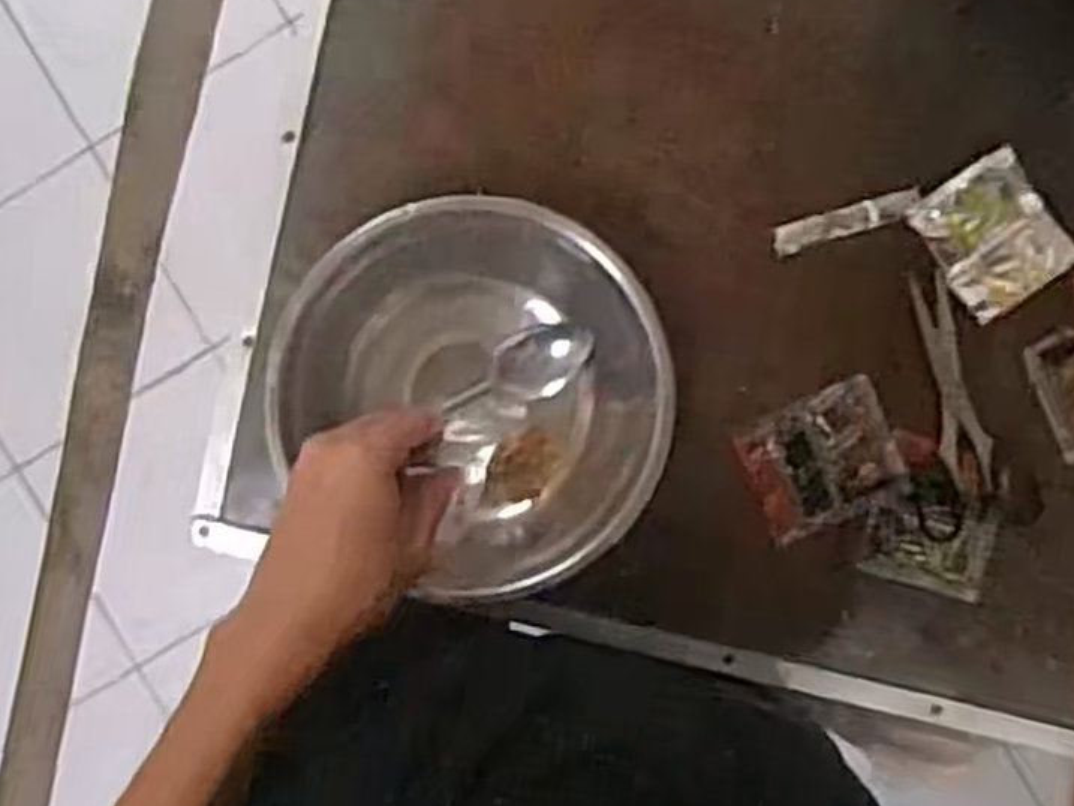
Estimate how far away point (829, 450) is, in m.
0.684
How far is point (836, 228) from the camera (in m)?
0.677
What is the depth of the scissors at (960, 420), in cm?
68.1
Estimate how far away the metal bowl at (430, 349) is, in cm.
65.9
